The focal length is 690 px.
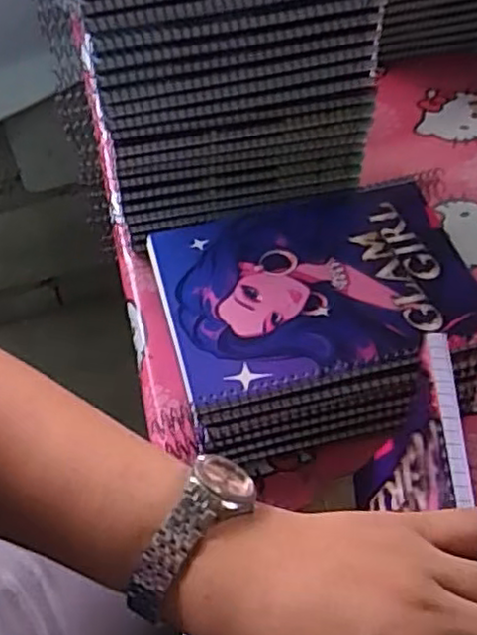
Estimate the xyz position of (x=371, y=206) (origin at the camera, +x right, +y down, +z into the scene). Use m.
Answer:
(0.095, -0.079, 0.503)

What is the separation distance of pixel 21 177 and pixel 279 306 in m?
0.87

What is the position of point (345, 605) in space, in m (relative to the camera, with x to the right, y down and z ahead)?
(0.035, 0.094, 0.221)

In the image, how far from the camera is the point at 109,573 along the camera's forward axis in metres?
0.26

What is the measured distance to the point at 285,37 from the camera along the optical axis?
18.68 inches

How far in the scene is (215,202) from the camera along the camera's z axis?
566 mm

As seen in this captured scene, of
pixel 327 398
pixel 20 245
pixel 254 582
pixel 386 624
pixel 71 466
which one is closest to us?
pixel 386 624

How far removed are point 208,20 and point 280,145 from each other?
0.373ft

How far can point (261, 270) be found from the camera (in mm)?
470

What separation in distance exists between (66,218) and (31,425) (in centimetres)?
102.6

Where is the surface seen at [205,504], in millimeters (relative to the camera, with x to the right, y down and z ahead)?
(-13, 70, 253)

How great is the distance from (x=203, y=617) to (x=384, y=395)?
0.24 meters

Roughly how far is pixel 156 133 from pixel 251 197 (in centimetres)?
10.2

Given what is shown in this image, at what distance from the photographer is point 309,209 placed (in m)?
0.50

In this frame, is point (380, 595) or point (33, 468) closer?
point (380, 595)

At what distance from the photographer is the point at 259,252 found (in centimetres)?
47.6

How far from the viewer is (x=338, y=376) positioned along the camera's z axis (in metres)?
0.42

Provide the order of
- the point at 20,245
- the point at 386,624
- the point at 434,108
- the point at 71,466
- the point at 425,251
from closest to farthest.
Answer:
the point at 386,624 → the point at 71,466 → the point at 425,251 → the point at 434,108 → the point at 20,245

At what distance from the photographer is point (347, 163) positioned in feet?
1.84

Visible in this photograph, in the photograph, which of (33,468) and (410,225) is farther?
(410,225)

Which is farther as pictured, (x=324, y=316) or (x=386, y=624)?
(x=324, y=316)

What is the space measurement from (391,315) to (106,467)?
0.24 m

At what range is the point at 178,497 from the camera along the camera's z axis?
0.838ft
